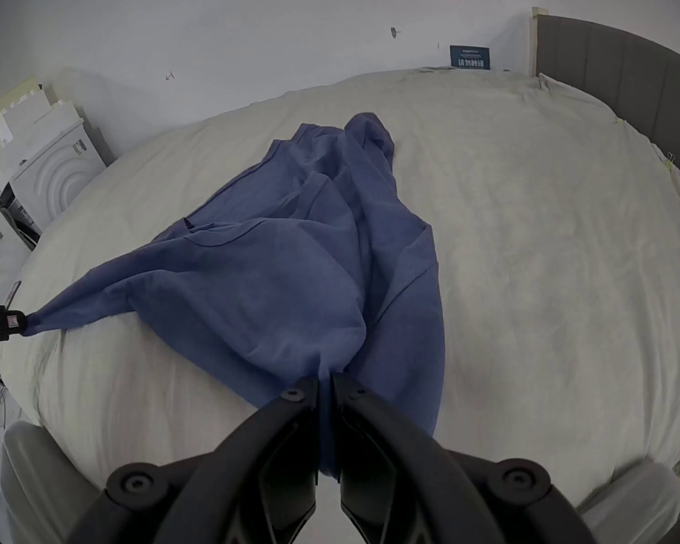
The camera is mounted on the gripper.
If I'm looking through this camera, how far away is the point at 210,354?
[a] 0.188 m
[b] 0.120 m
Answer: [a] 0.188 m
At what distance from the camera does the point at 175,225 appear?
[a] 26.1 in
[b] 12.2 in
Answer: [b] 12.2 in
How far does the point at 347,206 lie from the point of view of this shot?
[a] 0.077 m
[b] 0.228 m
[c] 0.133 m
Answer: [b] 0.228 m
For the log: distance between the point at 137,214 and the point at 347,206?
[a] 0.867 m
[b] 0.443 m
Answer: [b] 0.443 m
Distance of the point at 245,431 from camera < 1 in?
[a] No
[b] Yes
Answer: [a] No
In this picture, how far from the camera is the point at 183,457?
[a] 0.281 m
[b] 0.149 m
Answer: [b] 0.149 m
